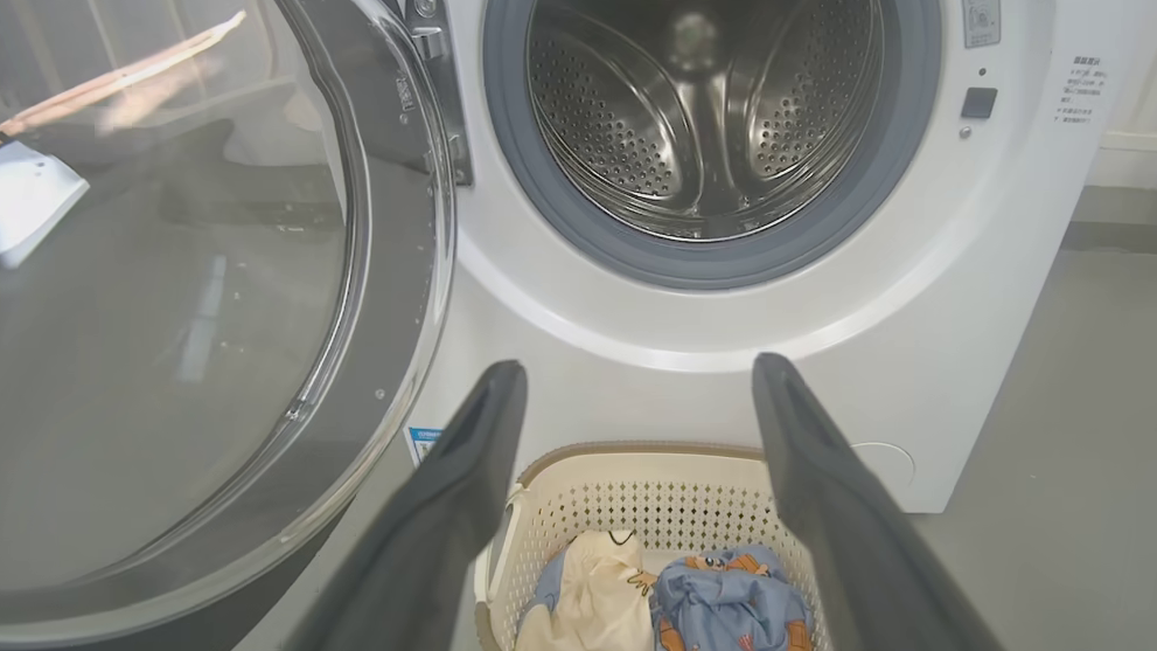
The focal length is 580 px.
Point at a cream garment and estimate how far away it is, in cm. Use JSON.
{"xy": [585, 642], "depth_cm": 45.2}
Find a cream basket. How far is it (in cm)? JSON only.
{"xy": [683, 492], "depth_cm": 57.5}
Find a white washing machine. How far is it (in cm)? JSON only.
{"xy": [901, 75], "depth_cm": 41.5}
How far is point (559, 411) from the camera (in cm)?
56.1
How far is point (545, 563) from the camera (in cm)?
54.8
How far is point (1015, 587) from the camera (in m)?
0.572
